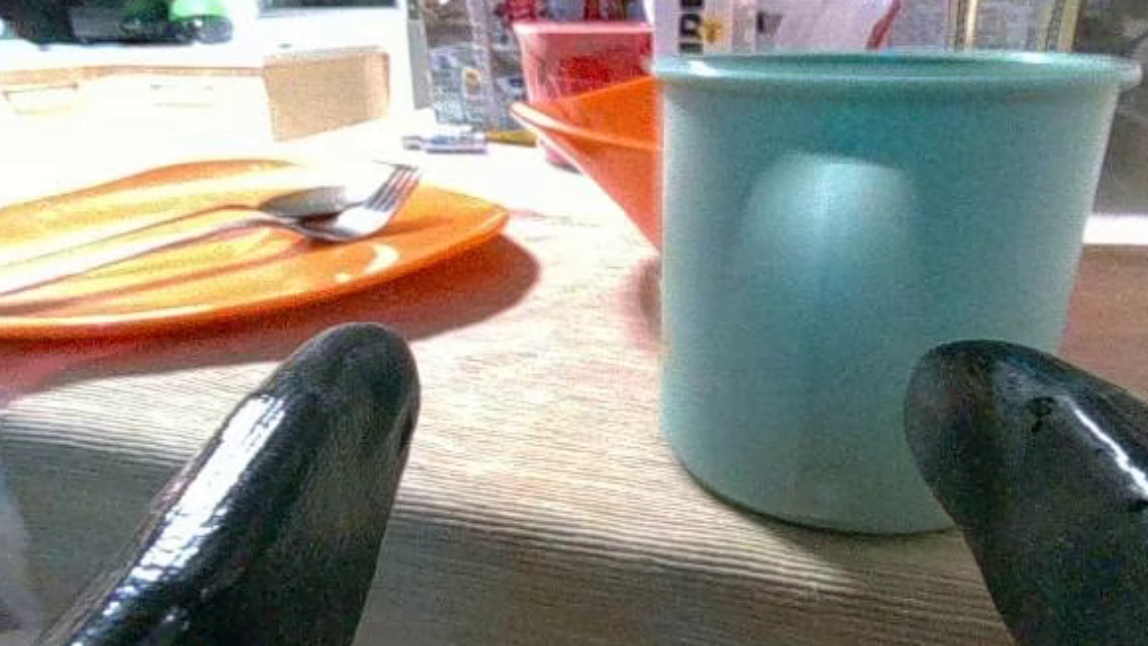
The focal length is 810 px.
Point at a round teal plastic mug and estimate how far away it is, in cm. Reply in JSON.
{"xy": [890, 271], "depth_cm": 11.3}
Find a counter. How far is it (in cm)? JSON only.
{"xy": [572, 641], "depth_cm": 14.5}
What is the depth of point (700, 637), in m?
0.136
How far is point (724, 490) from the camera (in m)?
0.146
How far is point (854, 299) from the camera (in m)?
0.118
